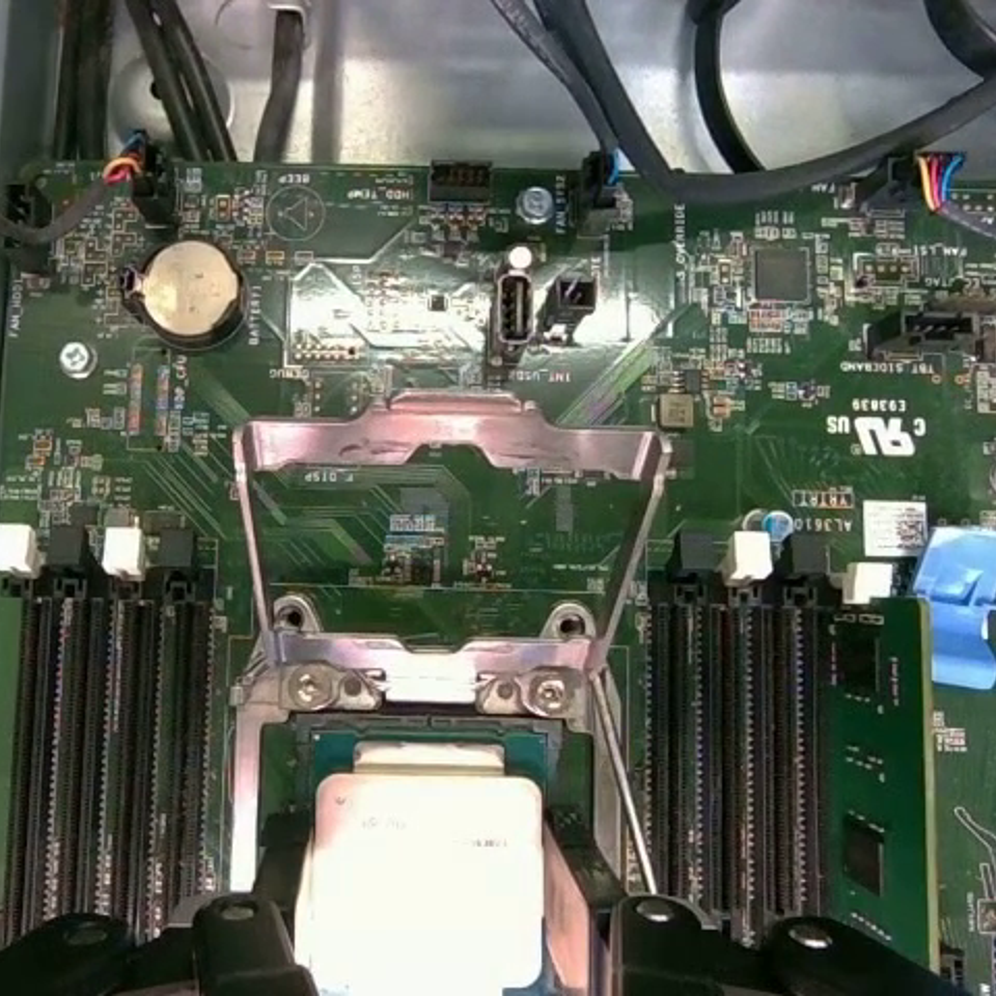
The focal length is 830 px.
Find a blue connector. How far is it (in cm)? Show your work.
Location: (963, 565)
Opposite edges: (947, 683), (970, 529)
Apparent size = √((970 − 947)² + (683 − 529)²) = 156 px
True size ≈ 3.0 cm
Distance from the camera = focal length × true size / apparent size = 830 × 3.0 / 156 = 16.0 cm
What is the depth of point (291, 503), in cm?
16.8
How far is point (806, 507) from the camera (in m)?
0.17
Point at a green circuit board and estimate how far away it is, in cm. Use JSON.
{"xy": [725, 337], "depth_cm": 17.0}
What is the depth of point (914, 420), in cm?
16.8
